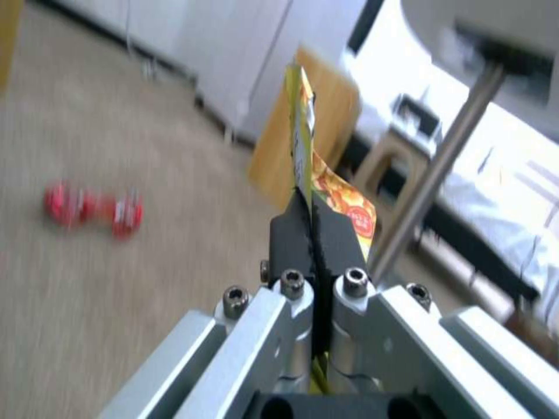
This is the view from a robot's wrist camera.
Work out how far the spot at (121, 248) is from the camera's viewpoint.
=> The spot at (121, 248) sits 45.7cm from the camera.
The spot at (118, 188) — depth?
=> The spot at (118, 188) appears at a camera distance of 54.0cm.
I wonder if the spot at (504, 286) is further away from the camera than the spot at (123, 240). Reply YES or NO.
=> YES
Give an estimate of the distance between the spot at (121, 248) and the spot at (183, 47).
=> Measured in 3D, the distance from the spot at (121, 248) to the spot at (183, 47) is 122.2cm.
